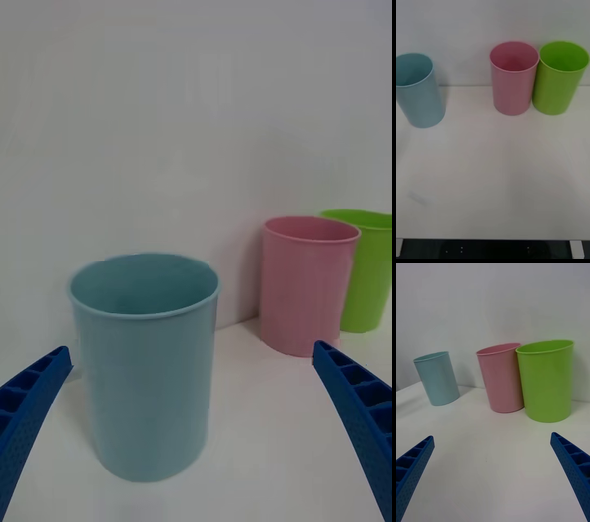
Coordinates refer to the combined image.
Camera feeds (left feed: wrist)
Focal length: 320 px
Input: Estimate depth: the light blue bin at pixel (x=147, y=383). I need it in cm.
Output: Roughly 31.1 cm
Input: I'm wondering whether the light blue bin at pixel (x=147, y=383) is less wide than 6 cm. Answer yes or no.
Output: No
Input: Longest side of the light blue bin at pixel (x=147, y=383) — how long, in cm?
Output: Roughly 26.9 cm
